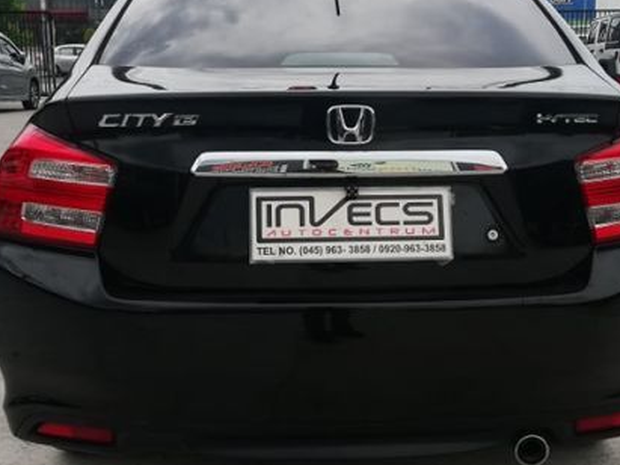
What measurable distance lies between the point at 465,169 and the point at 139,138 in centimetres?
71

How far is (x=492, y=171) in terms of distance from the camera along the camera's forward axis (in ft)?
7.17

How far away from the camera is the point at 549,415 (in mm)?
2236

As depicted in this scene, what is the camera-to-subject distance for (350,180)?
2.17 m

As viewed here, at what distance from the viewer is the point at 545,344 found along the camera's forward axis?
2180mm

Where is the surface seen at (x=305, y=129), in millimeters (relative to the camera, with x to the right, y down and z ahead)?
(-9, -225, 2195)

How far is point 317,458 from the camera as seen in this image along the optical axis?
7.26ft

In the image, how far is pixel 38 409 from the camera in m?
2.32

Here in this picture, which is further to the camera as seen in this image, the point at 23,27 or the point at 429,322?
the point at 23,27

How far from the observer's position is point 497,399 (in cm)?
220

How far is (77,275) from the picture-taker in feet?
7.30

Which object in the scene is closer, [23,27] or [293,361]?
[293,361]

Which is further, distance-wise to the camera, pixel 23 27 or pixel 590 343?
pixel 23 27

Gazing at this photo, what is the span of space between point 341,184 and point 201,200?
0.31m

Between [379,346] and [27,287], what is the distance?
79 cm

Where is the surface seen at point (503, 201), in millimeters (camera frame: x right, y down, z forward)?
(425, -68, 2199)

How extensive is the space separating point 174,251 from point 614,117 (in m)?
1.04

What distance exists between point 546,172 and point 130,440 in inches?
43.4

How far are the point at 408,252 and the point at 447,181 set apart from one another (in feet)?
0.58

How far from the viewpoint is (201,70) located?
8.38 feet

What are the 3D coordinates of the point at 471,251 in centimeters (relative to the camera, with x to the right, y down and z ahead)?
(35, 4, 218)
